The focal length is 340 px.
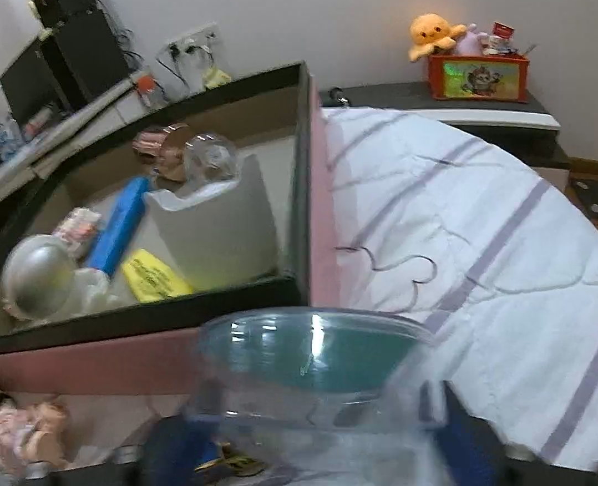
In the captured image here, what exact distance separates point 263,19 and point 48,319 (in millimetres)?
1288

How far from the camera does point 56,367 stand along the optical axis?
0.414 ft

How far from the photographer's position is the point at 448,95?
38.12 inches

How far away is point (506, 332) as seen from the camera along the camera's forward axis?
0.369 ft

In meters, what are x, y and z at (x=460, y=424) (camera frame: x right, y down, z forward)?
(0.044, 0.049, 0.077)

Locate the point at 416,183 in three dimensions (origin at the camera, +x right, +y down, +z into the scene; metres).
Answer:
(0.067, -0.036, 0.188)

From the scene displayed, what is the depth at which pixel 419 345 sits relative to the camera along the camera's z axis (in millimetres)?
84

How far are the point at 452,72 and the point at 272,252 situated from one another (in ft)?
3.449

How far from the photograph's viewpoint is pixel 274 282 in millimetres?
87

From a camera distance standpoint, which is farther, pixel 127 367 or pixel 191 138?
pixel 191 138

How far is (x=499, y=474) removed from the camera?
5.5cm

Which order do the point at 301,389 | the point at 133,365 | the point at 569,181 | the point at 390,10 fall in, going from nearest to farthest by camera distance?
1. the point at 301,389
2. the point at 133,365
3. the point at 390,10
4. the point at 569,181

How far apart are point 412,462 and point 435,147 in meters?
0.190

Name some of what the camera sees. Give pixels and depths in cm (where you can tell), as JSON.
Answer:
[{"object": "orange plush", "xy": [433, 35], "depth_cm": 86.7}, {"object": "orange toy bin", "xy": [477, 76], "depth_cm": 88.9}, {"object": "clear bowl", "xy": [313, 362]}, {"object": "blue packet", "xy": [227, 465], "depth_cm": 10.0}]

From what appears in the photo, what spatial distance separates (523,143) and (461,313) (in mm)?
1031

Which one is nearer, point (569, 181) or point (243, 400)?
point (243, 400)

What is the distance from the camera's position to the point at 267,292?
8.9 centimetres

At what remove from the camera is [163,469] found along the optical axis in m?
0.064
